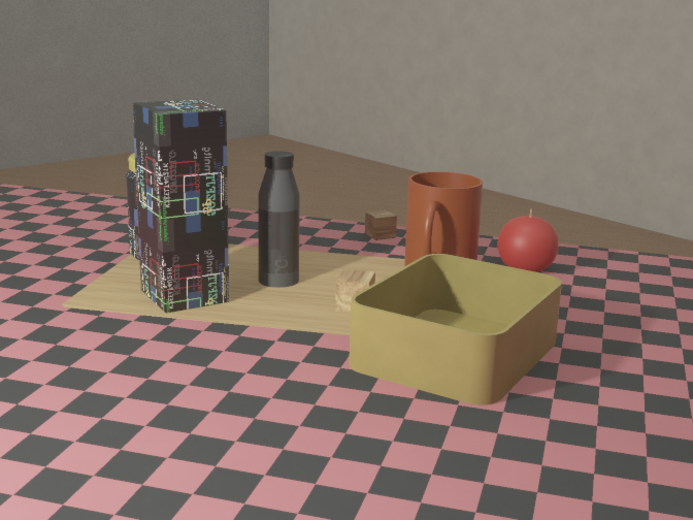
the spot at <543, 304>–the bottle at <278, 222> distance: 300 millimeters
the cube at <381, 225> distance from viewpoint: 1149 millimeters
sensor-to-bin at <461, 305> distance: 910 millimeters
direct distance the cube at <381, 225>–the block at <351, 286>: 253 millimeters
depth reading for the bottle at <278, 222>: 957 millimeters
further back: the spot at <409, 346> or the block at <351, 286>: the block at <351, 286>
